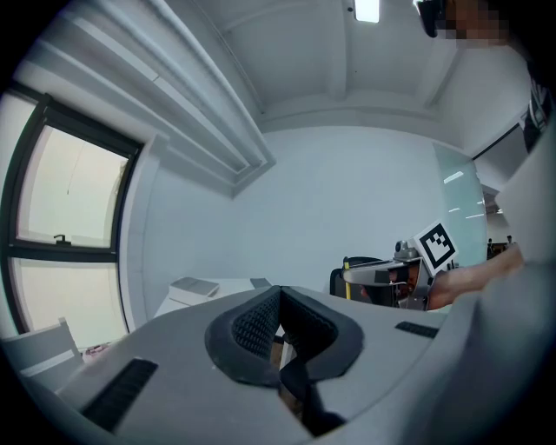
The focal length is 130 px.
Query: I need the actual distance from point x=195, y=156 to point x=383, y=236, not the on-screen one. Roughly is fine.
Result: Straight line: 181 cm.
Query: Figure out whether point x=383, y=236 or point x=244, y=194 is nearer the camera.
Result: I'd say point x=383, y=236.
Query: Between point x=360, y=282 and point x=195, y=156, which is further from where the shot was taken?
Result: Point x=195, y=156, it's more distant.
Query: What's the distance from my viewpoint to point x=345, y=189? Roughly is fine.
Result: I'd say 113 cm.
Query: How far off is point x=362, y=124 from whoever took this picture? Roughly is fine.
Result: Maybe 125 cm.
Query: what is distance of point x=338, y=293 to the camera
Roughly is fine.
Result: The camera is 88 cm from point x=338, y=293.
